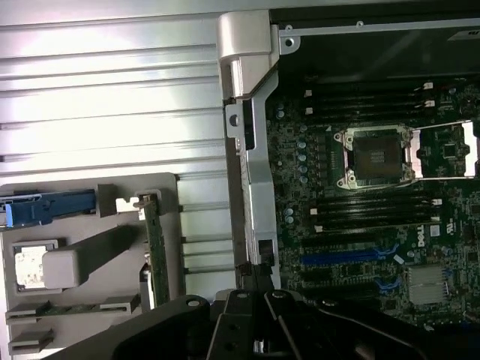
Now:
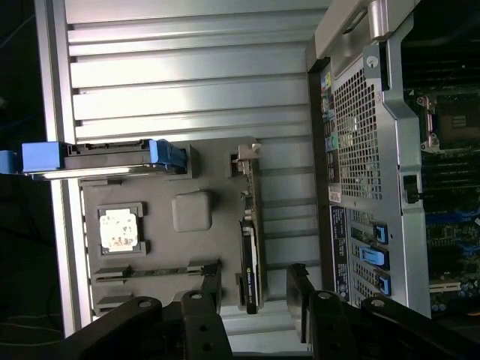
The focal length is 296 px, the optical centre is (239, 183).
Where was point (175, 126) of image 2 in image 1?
[97, 161]
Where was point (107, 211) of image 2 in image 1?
[23, 249]
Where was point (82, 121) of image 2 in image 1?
[4, 157]
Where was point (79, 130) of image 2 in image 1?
[1, 166]
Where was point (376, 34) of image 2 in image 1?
[236, 94]
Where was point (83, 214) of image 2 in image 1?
[2, 251]
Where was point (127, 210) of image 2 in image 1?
[43, 247]
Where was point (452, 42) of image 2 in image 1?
[368, 78]
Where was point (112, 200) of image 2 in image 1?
[30, 237]
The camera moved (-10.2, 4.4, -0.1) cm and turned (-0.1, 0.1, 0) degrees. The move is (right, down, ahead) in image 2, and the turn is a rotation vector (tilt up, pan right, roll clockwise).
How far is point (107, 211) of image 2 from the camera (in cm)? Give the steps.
In image 1: (23, 249)
Lens distortion: small
Corrected for the turn = (23, 249) rotated by (0.1, -0.1, 0) degrees = (22, 249)
Parallax in x = 22 − 107 = -85 px
Pixels from centre = 22 − 239 = -217 px
Depth = (focal length × move right − pixels from centre × move ahead) / parallax = (296 × (-10.2) − (-217) × (-0.1)) / (-85) = (-3019.2 − 21.7) / (-85) = -3040.9 / (-85) = 35.8 cm
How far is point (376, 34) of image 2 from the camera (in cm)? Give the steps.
In image 1: (236, 94)
Lens distortion: small
Corrected for the turn = (236, 94) rotated by (0.1, -0.1, 0) degrees = (235, 93)
Parallax in x = 235 − 376 = -141 px
Pixels from centre = 235 − 239 = -4 px
Depth = (focal length × move right − pixels from centre × move ahead) / parallax = (296 × (-10.2) − (-4) × (-0.1)) / (-141) = (-3019.2 − 0.4) / (-141) = -3019.6 / (-141) = 21.4 cm
